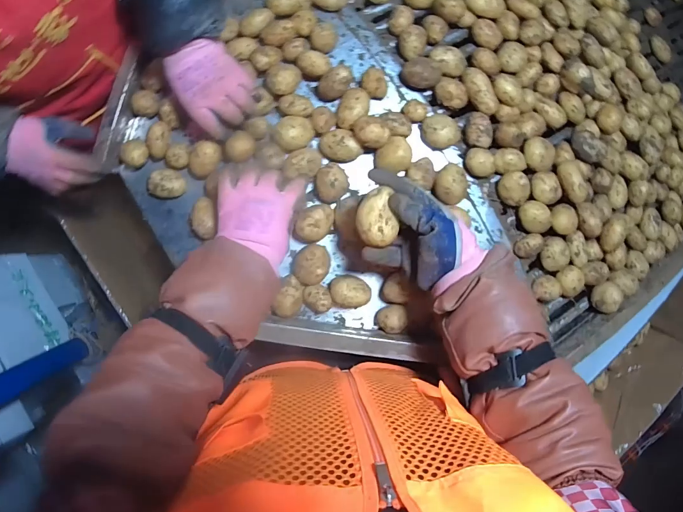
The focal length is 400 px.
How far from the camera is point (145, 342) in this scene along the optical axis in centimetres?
29.8

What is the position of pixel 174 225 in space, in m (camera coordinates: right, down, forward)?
(-0.237, -0.047, 0.527)

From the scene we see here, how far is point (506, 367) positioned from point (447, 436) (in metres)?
0.110

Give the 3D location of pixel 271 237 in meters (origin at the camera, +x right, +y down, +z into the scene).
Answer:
(-0.076, -0.020, 0.425)

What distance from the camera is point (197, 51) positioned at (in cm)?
39.7

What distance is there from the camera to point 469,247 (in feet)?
1.246

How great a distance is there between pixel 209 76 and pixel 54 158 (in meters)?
0.214

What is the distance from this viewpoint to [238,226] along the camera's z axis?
16.77 inches

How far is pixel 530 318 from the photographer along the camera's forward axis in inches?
13.78

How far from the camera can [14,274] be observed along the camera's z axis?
81.8 cm

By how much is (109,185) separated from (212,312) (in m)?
0.651

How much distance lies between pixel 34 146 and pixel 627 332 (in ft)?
2.929

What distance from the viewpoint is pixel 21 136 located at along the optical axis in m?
0.350

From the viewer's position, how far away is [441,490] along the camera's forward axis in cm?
19.9

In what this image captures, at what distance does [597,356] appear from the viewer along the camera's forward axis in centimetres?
51.5

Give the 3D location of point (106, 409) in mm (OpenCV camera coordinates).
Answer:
(-173, 113, 238)
